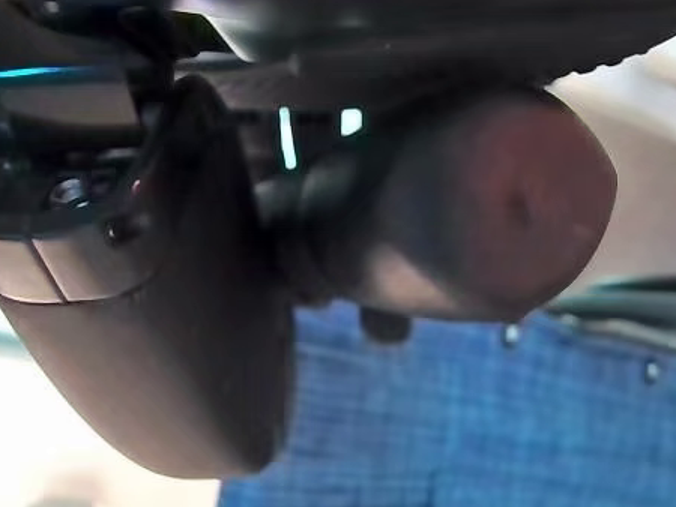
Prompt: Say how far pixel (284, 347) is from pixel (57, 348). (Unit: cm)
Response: 3.9

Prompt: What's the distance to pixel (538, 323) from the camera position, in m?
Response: 0.225

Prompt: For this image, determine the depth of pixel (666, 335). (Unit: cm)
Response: 23.4

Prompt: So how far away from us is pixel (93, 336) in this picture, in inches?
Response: 2.4

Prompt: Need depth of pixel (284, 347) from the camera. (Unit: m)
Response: 0.089

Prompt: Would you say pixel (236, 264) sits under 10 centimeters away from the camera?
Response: Yes

